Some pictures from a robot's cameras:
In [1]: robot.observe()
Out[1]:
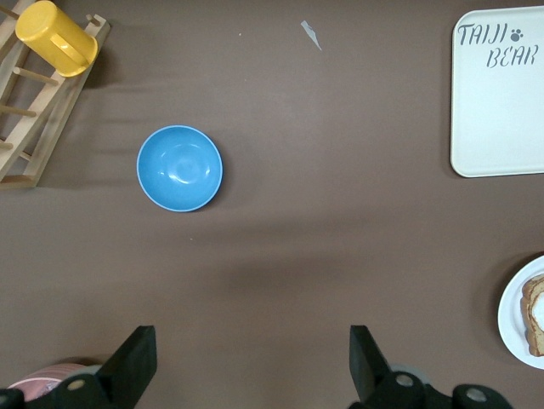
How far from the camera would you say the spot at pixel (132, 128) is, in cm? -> 55.3 centimetres
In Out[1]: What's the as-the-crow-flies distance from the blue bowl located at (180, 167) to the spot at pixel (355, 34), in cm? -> 36.2 centimetres
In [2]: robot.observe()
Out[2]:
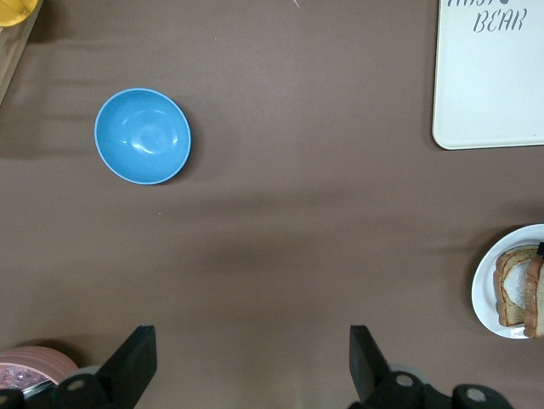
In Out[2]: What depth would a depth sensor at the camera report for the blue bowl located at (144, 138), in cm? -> 50.5 centimetres
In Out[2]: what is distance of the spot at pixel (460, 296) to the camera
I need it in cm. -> 61.5 centimetres
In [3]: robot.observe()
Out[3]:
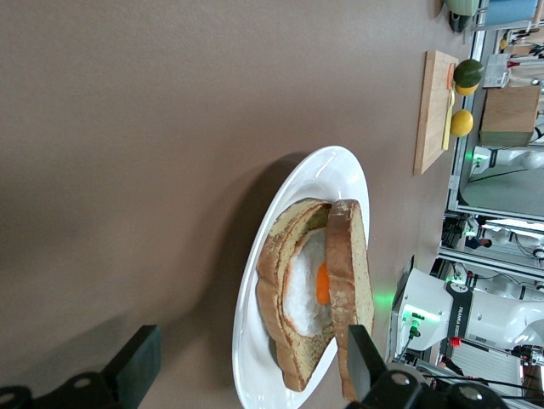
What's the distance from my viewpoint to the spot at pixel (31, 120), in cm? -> 11.5 centimetres
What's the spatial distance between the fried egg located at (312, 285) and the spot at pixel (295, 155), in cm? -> 10.5 centimetres
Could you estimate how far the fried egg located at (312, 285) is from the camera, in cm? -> 25.7 centimetres
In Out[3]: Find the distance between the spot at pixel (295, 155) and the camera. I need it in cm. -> 27.1 centimetres
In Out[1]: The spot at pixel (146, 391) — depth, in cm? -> 62.7 centimetres
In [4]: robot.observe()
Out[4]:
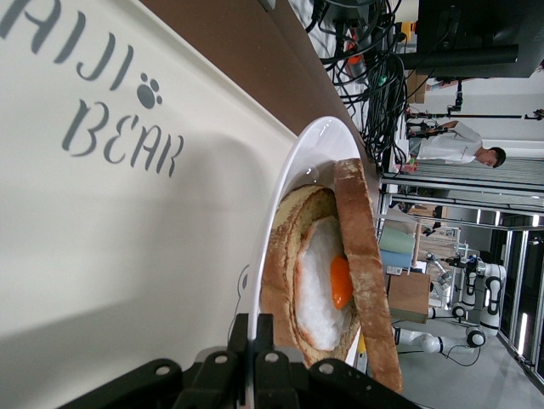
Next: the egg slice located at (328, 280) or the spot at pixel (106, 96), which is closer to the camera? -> The spot at pixel (106, 96)
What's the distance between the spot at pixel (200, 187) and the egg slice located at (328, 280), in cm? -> 11.7 centimetres
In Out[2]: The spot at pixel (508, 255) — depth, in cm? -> 58.4 centimetres
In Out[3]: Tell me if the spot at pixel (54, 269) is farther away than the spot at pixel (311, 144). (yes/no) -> No
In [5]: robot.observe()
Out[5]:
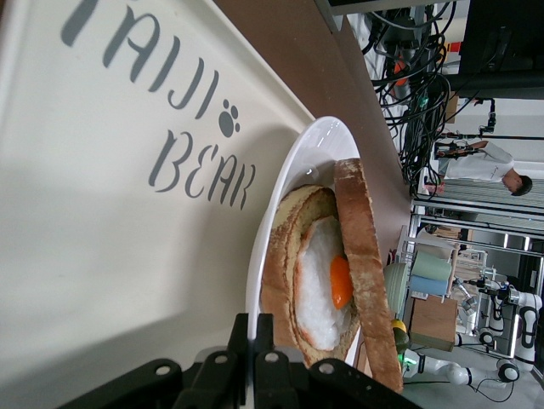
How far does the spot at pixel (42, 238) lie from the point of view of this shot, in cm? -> 10.3 centimetres
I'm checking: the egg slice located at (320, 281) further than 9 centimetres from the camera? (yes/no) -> Yes
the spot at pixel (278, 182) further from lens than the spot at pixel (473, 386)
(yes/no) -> No
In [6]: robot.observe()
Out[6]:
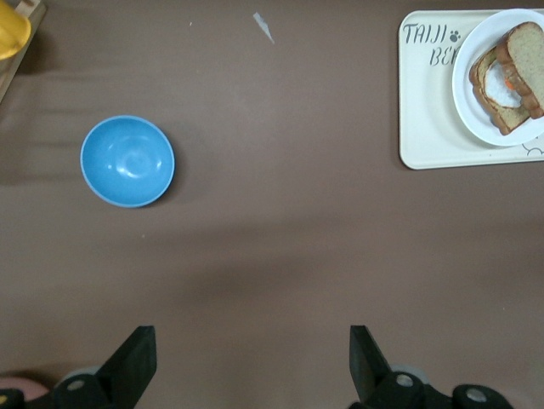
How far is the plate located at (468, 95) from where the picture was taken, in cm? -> 58.8 centimetres
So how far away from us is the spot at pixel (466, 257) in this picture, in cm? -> 63.2 centimetres
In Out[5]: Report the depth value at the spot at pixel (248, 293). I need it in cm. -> 14.1 centimetres
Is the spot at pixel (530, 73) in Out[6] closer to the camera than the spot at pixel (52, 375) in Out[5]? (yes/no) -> No
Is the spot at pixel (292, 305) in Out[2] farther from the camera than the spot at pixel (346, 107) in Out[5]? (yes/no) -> Yes
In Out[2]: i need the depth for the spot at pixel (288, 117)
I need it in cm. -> 52.1 centimetres
